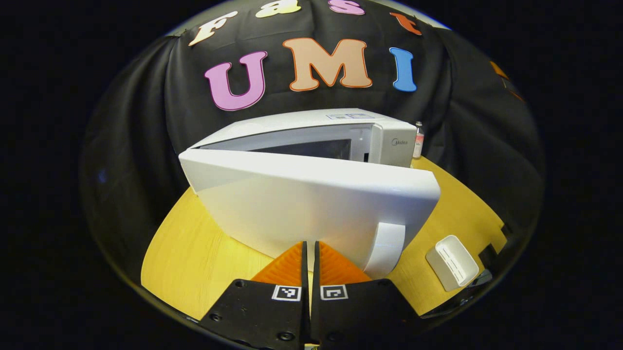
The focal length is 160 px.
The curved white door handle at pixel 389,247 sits 95 millimetres from the camera.
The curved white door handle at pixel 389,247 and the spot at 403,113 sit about 777 millimetres from each other.
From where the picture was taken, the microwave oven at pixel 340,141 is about 262 millimetres away.
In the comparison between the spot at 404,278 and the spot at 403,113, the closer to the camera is the spot at 404,278.
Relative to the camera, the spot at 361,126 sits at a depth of 231 millimetres.
